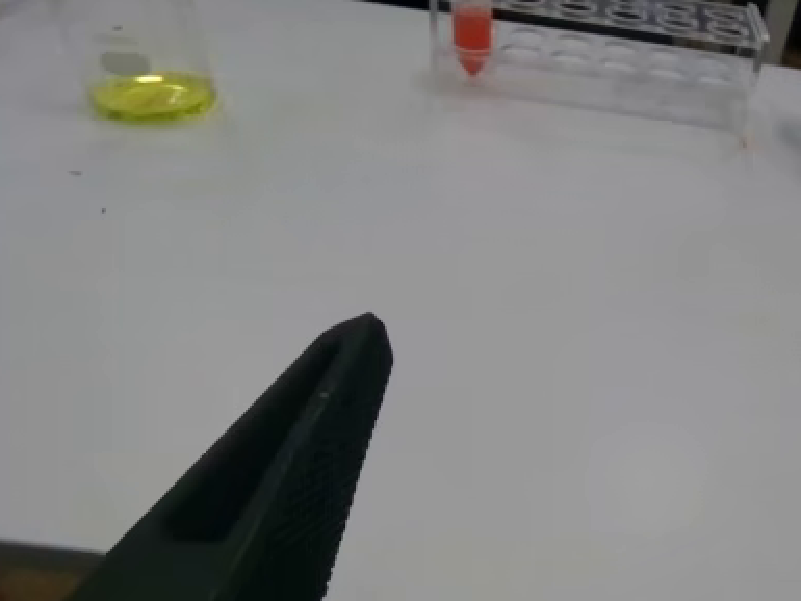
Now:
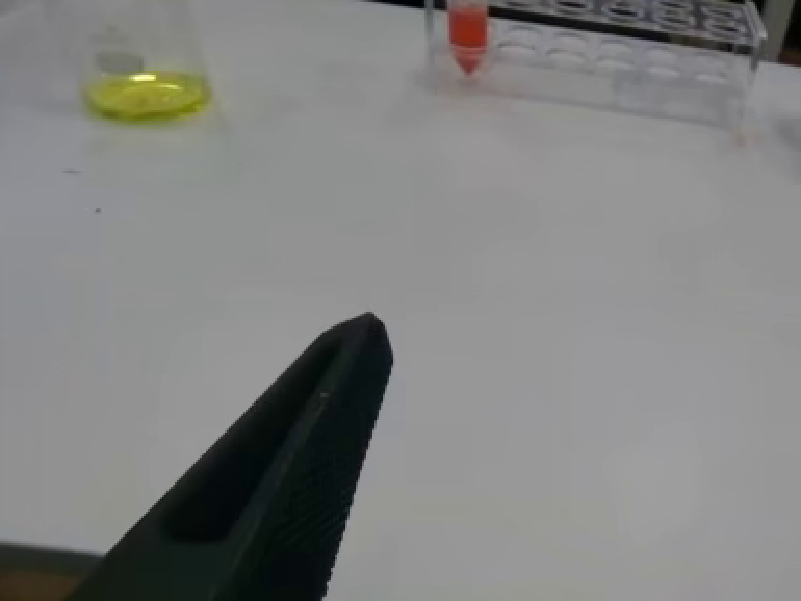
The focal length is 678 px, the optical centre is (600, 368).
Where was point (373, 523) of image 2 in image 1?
[377, 523]
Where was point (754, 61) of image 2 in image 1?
[756, 64]
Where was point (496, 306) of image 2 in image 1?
[499, 308]
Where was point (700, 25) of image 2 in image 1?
[703, 28]
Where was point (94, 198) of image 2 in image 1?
[99, 199]
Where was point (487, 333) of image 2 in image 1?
[491, 334]
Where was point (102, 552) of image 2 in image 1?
[103, 550]
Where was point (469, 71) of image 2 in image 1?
[473, 73]
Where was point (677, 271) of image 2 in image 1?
[679, 273]
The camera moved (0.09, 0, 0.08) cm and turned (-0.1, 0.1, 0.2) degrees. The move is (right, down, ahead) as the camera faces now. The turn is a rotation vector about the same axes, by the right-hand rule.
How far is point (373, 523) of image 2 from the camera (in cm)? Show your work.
Match in image 1: (377, 523)
Lens distortion: small
With the camera's turn undone = (377, 523) rotated by (0.1, -0.1, -0.2) degrees = (376, 523)
Disparity in x = 376 − 373 = 3 px, too small to triangulate
Depth by eye ≈ 24.2 cm
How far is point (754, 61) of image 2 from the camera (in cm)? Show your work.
Match in image 1: (756, 64)
Lens distortion: small
With the camera's turn undone = (756, 64) rotated by (0.1, -0.1, -0.2) degrees = (754, 62)
Disparity in y = 62 − 61 = 1 px, too small to triangulate
Depth by eye ≈ 48.6 cm
